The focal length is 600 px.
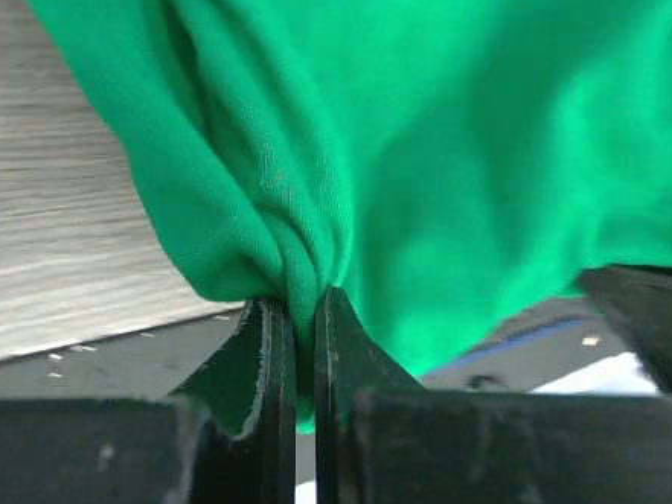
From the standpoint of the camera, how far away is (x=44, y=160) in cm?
15.2

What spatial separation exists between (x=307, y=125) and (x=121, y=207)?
6.2 cm

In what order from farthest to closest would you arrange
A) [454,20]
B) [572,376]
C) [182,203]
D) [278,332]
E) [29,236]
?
[572,376] > [454,20] > [29,236] > [182,203] > [278,332]

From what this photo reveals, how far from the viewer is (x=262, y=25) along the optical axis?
14.1 cm

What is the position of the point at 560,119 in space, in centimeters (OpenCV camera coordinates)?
(6.6, -3.9, 17.7)

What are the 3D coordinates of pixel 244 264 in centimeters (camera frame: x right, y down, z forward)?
(-2.1, 0.3, 13.6)

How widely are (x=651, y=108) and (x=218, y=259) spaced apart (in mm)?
142

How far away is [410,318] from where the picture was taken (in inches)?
6.80

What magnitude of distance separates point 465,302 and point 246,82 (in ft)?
0.293

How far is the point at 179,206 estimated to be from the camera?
13.7 centimetres

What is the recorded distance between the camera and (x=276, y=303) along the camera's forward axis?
5.13 inches

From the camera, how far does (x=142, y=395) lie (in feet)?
0.673

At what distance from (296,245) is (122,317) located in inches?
3.14

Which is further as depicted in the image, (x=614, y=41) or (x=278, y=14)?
(x=614, y=41)

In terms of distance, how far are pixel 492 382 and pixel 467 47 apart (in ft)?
0.655

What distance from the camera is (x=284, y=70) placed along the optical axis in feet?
0.470

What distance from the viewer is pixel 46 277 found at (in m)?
0.167

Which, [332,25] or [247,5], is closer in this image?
[247,5]

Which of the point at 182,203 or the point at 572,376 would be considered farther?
the point at 572,376

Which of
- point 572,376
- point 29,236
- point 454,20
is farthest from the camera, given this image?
point 572,376

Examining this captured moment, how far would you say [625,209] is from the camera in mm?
197

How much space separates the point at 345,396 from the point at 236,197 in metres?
0.064

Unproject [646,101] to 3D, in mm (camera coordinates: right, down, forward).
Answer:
(95, -46, 184)
